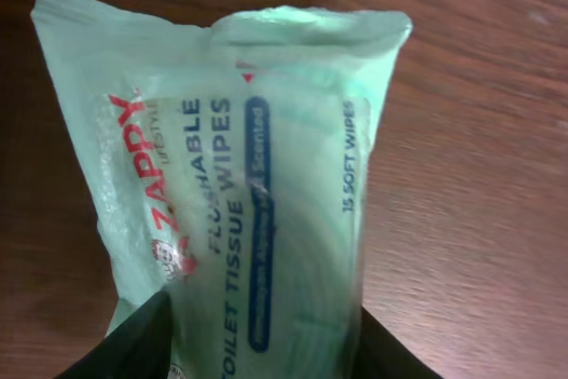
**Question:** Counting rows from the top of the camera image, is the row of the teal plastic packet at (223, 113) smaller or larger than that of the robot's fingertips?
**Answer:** smaller

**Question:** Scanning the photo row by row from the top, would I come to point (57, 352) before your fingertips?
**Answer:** no

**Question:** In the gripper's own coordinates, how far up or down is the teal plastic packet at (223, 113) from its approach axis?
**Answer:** 54 millimetres up

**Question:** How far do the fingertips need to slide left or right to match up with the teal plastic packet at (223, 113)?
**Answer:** 5 millimetres to the left

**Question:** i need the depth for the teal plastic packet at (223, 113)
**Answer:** 72 millimetres

